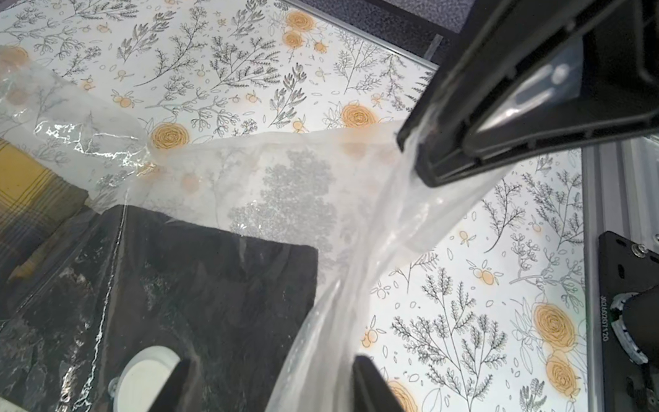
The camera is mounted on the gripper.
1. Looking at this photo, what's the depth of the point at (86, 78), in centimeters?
41.0 cm.
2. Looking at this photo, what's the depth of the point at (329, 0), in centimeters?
63.7 cm.
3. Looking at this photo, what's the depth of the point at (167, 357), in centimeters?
28.3 cm.
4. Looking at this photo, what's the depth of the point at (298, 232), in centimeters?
39.5 cm.
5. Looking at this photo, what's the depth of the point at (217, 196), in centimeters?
39.2 cm.
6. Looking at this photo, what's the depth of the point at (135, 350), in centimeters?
28.2 cm.
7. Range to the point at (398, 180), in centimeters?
12.1 cm.
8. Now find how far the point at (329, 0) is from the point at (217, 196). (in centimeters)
40.0 cm.
